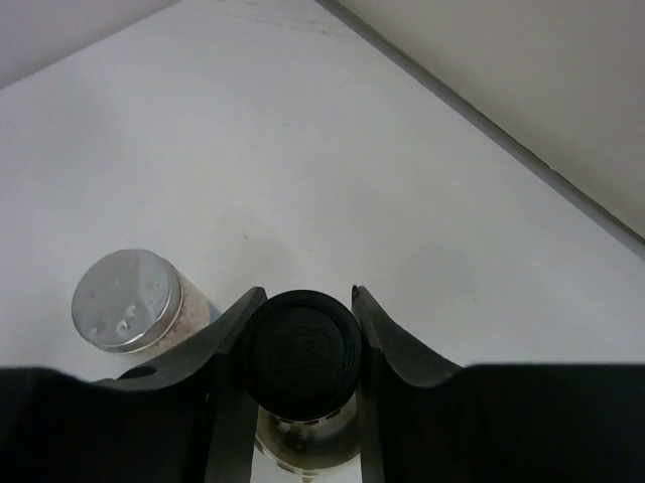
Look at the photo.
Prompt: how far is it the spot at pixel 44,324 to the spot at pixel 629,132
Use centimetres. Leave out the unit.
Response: 54.7

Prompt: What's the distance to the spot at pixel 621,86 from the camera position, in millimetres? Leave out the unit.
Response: 313

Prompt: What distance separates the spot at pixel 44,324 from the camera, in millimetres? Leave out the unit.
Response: 371

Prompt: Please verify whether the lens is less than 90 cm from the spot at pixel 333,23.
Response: Yes

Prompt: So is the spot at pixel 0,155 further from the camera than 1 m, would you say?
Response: No

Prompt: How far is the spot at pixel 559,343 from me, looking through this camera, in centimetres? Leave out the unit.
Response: 32.6

